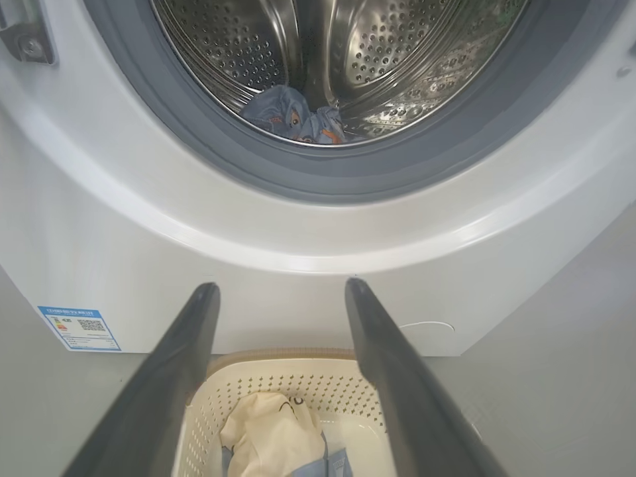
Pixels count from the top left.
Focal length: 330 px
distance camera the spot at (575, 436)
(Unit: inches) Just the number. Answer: 18.9
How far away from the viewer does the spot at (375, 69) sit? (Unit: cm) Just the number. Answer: 51.8
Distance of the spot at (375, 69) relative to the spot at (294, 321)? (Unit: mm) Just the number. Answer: 403
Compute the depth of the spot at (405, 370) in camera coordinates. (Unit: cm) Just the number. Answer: 7.4
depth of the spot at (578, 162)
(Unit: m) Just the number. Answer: 0.278
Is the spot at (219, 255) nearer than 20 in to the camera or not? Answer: yep
